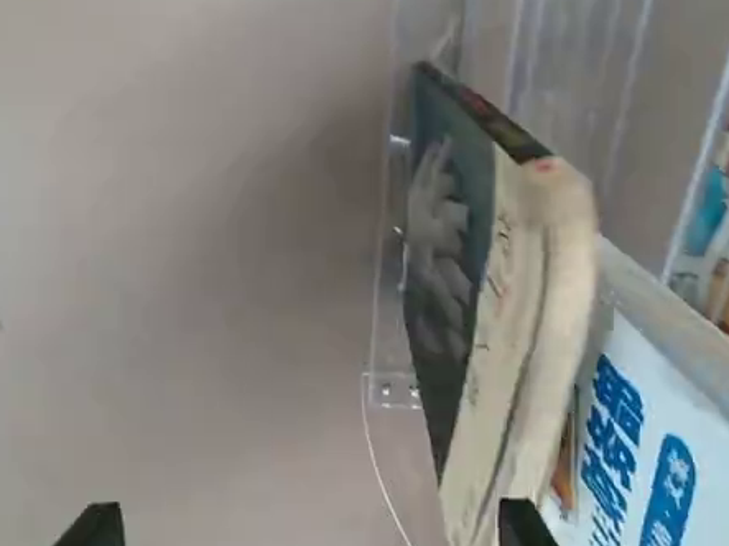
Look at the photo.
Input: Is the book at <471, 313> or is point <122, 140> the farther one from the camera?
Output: Point <122, 140>
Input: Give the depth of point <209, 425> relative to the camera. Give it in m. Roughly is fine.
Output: 0.48 m
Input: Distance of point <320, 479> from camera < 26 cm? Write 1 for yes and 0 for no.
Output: 0
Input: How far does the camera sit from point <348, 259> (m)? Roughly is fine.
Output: 0.41 m
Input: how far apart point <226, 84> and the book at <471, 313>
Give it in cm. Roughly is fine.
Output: 21 cm
